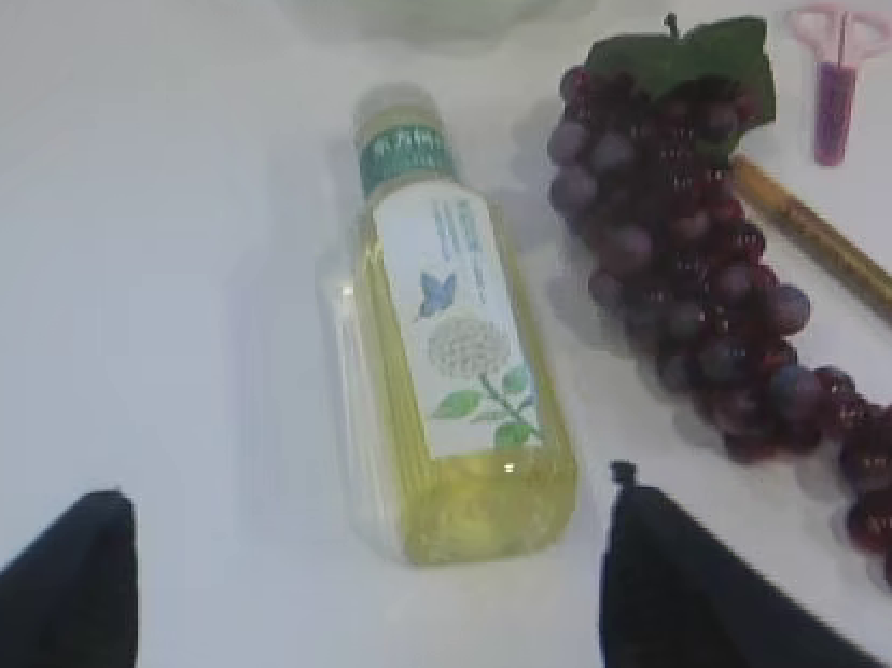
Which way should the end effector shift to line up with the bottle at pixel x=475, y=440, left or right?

right

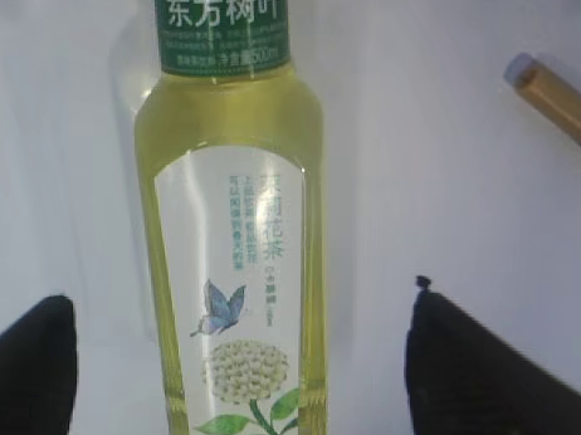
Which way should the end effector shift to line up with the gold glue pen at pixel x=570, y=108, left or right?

right

